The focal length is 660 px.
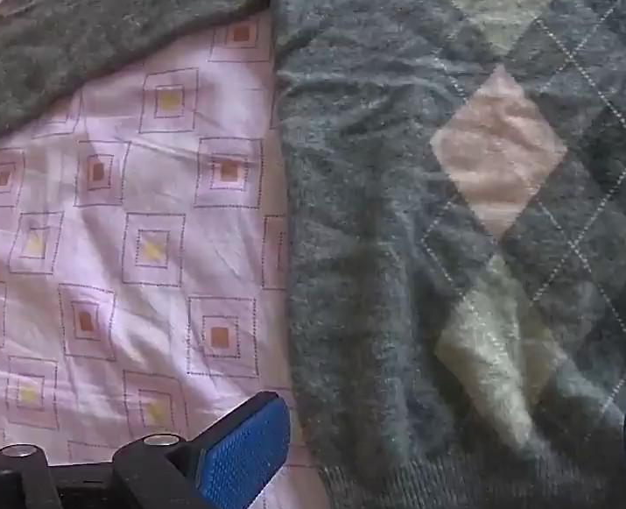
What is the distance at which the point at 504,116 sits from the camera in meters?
0.309

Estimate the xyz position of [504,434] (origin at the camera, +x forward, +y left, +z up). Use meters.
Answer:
(0.277, -0.084, -0.082)

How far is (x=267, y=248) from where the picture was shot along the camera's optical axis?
0.326m

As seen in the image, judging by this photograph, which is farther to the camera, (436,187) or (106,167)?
(106,167)

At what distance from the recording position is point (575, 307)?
0.282 meters

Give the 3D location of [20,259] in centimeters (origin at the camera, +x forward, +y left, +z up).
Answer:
(36.0, 17.5, -0.3)

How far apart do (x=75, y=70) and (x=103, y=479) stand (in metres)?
0.335

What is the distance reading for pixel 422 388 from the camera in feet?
0.954

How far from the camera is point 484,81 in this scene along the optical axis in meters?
0.317

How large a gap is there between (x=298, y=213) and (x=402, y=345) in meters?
0.081

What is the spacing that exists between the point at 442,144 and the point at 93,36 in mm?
230

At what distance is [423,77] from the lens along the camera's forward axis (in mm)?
324

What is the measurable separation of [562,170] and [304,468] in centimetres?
18.9

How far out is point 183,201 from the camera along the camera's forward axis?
34.4 cm

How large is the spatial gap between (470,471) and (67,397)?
21.4 cm

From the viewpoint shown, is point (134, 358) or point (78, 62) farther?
point (78, 62)

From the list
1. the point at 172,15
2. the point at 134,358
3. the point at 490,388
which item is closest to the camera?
the point at 490,388

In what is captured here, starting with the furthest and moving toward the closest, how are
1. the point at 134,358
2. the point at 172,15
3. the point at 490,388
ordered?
the point at 172,15
the point at 134,358
the point at 490,388

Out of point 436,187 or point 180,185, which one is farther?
point 180,185

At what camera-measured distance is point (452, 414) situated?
28.6 centimetres

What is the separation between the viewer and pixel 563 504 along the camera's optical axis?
265 millimetres

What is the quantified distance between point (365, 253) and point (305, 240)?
30 millimetres

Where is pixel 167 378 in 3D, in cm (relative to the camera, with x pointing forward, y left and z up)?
(32.1, 7.5, -6.1)
